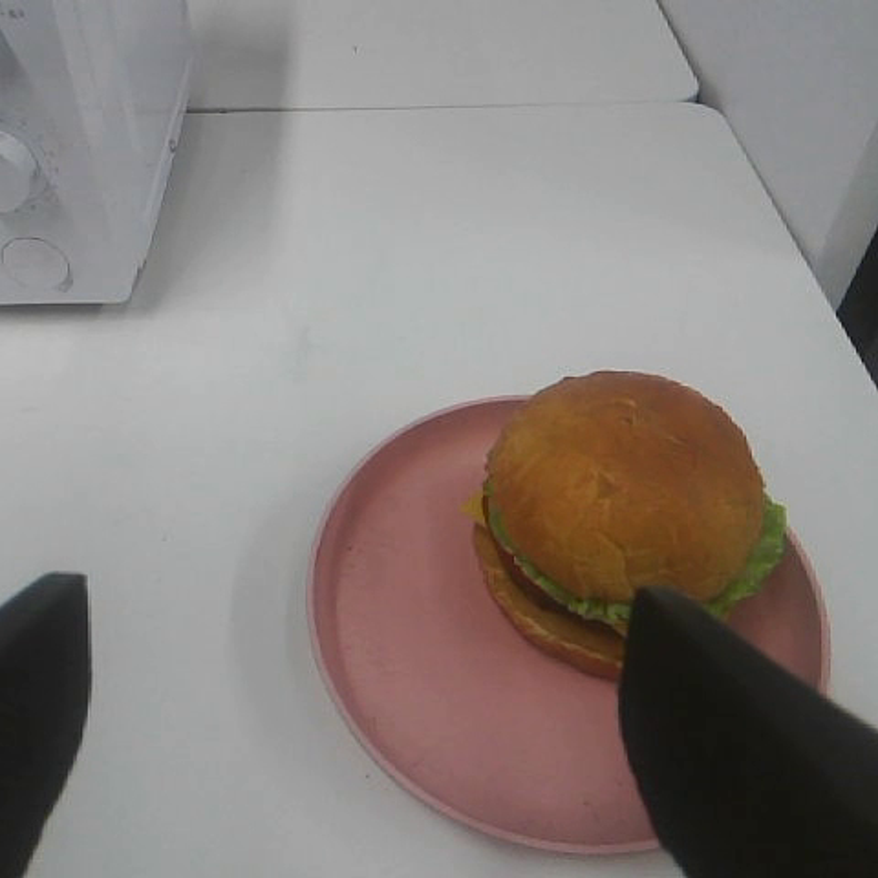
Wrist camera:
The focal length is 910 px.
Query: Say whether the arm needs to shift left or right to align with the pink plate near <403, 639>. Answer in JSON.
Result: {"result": "right"}
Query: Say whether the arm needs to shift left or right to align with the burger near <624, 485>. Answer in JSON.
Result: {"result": "right"}
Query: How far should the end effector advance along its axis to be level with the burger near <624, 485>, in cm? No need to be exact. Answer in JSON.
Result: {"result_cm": 19}
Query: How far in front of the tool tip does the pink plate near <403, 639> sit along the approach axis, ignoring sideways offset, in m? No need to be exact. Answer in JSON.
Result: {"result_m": 0.22}
